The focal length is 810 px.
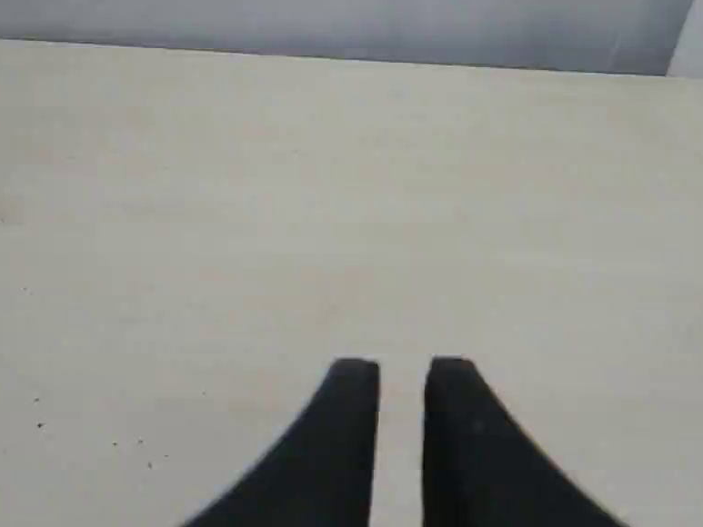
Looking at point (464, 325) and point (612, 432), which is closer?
point (612, 432)

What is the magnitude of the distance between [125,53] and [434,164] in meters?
0.281

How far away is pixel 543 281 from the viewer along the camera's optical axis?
43.6 centimetres

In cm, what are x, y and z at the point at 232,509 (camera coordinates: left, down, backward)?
(1.1, 2.3, -7.6)

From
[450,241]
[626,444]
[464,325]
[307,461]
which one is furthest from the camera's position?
[450,241]

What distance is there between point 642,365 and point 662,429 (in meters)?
0.040

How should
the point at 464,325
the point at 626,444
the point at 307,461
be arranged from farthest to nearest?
the point at 464,325 → the point at 626,444 → the point at 307,461

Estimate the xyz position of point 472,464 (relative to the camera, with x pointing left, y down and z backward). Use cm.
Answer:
(-1.3, 2.1, -8.5)

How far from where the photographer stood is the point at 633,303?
1.395ft

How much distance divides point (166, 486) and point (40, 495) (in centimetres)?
4.5

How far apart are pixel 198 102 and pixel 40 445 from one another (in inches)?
12.54

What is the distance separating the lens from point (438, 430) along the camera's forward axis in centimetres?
9.8

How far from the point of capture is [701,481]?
1.085ft

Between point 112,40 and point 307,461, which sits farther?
point 112,40

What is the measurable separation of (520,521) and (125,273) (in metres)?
0.374

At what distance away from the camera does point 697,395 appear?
0.371 metres

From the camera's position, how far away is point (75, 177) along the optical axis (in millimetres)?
496

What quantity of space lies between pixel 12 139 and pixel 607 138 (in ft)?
1.328

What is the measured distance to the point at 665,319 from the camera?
0.415 metres

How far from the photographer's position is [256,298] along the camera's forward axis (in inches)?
16.24

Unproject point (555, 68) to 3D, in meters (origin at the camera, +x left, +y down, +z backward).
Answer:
(-0.176, -0.169, -0.692)

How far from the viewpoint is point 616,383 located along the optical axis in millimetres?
375
